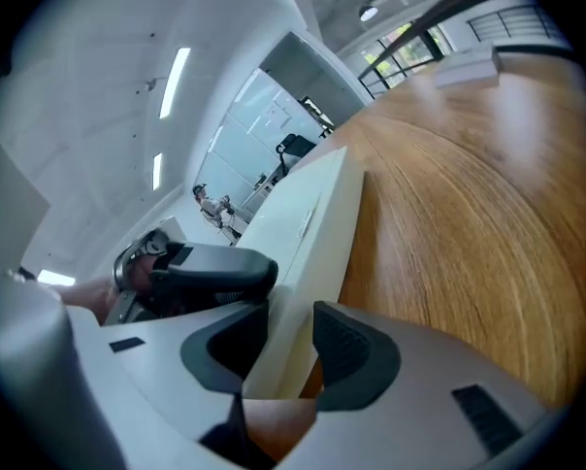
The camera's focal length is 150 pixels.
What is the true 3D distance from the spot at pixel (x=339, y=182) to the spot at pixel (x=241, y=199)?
4.282m
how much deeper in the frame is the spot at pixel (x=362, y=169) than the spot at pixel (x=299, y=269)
0.113m
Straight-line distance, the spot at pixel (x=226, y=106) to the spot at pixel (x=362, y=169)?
3.528m
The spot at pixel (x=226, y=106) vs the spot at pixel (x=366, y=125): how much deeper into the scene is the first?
1.852m
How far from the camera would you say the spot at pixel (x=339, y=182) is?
0.169m
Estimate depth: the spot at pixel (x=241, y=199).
4.035m
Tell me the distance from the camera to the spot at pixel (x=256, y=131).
2.560m
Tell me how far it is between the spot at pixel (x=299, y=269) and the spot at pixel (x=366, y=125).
0.502m
